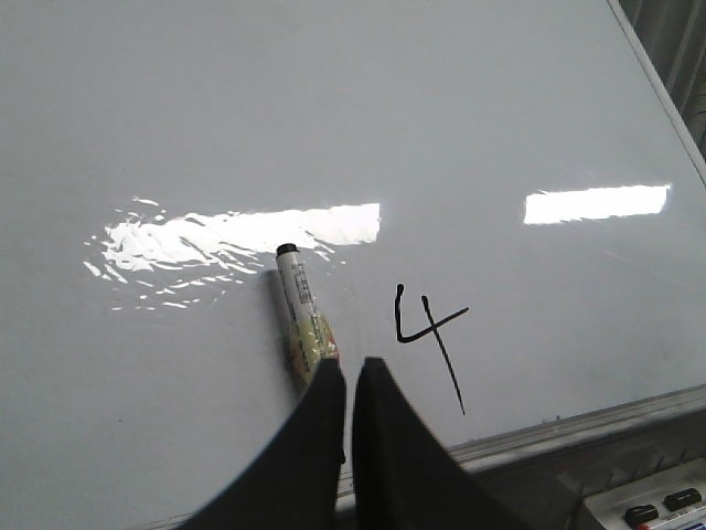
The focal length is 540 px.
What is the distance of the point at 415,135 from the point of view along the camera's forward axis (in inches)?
17.48

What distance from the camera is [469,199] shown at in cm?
44.1

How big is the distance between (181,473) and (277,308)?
10.4cm

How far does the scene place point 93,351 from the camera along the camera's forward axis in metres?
0.290

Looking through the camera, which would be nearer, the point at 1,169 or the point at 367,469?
the point at 367,469

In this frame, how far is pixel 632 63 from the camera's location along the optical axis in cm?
62.7

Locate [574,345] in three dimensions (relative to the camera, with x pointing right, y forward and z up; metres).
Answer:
(0.171, 0.424, -0.079)

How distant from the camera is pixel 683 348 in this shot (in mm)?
476

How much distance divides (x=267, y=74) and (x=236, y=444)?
0.851 feet

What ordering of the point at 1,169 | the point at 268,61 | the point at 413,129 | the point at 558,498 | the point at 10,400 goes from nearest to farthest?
1. the point at 10,400
2. the point at 1,169
3. the point at 268,61
4. the point at 413,129
5. the point at 558,498

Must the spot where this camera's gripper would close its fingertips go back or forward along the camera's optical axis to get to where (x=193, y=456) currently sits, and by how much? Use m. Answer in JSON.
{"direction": "forward", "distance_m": 0.172}

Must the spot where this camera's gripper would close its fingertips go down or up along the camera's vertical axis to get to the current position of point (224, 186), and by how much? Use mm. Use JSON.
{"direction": "up", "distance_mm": 70}

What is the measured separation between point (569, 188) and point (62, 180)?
0.408m

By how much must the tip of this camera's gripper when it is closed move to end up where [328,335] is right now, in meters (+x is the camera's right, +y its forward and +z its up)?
(-0.015, 0.208, -0.022)

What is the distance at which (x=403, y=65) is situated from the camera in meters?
0.470

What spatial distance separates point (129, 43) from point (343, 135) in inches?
6.26

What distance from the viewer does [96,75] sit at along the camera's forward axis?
0.352 m

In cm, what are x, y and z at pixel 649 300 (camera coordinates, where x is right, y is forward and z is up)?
(26.1, 48.4, -5.1)

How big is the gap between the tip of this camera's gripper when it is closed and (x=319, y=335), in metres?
0.203

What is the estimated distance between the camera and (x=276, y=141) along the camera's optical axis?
0.388 metres

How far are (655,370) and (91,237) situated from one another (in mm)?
434

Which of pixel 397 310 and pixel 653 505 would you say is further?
pixel 653 505

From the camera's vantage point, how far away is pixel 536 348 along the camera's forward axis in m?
0.408

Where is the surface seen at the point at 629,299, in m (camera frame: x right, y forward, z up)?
(0.238, 0.474, -0.049)

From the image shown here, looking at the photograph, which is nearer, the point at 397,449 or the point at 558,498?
the point at 397,449

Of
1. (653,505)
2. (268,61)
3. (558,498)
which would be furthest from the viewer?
(653,505)
